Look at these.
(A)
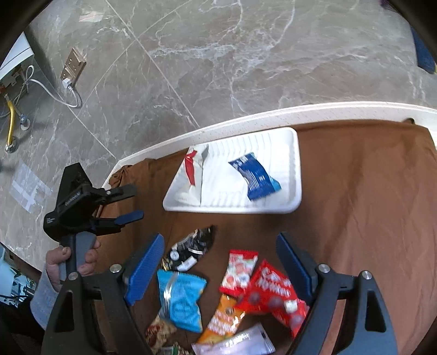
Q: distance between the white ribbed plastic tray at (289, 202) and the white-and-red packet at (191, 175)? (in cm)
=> About 22.2 cm.
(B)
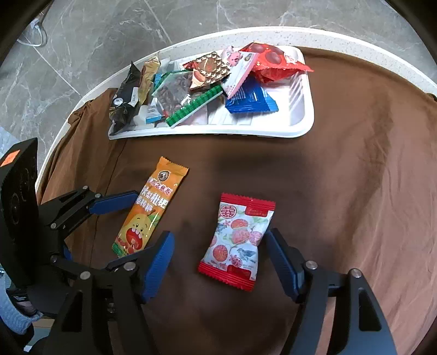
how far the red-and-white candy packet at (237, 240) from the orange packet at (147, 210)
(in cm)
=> About 10.1 cm.
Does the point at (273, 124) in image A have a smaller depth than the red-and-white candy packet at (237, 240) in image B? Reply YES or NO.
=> NO.
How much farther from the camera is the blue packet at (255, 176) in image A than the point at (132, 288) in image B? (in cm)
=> 22.6 cm.
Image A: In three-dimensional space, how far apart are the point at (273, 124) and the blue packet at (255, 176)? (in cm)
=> About 15.6 cm.
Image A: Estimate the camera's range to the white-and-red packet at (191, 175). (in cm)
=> About 37.2 cm.
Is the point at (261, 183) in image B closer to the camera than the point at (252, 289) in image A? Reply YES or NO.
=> YES.
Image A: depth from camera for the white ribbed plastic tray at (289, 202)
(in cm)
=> About 23.6 cm.
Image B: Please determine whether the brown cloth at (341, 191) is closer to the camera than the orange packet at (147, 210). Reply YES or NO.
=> YES.
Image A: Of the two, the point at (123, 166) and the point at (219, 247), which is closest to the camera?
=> The point at (219, 247).
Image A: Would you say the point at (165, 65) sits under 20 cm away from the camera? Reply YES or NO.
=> NO.
